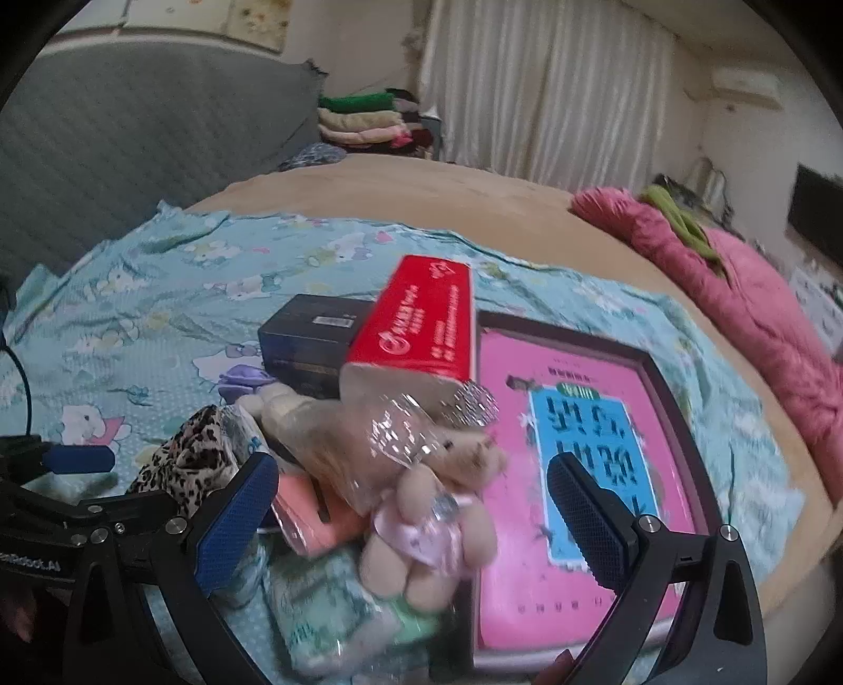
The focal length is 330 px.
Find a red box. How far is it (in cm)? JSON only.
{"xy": [414, 345], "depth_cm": 18.3}
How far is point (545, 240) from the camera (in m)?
0.669
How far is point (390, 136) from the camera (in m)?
1.507
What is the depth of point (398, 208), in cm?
68.1
